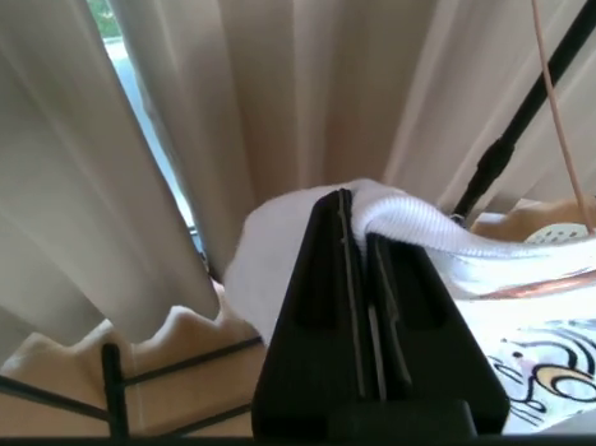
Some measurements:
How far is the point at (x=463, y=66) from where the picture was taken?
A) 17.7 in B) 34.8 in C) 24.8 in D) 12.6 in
C) 24.8 in
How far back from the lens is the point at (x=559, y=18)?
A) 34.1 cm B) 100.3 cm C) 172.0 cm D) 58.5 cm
D) 58.5 cm
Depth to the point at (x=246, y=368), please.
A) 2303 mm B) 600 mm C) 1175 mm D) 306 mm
C) 1175 mm
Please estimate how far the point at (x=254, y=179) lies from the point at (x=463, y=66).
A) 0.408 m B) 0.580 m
A) 0.408 m
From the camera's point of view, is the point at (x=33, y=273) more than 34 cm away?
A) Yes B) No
A) Yes
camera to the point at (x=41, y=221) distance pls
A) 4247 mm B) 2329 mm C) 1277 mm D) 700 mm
D) 700 mm
